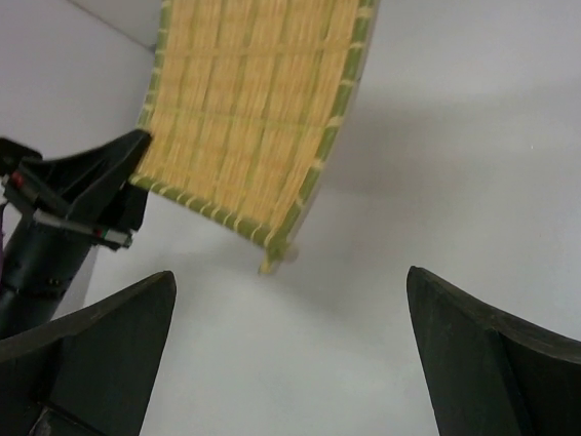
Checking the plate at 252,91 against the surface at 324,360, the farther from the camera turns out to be the surface at 324,360.
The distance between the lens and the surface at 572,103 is 10.5 inches.
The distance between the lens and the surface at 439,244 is 11.8 inches.
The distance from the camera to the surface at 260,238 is 7.9 inches.
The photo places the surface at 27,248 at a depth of 12.3 inches.
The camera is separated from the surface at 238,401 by 15.1 inches.
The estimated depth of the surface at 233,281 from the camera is 17.4 inches.
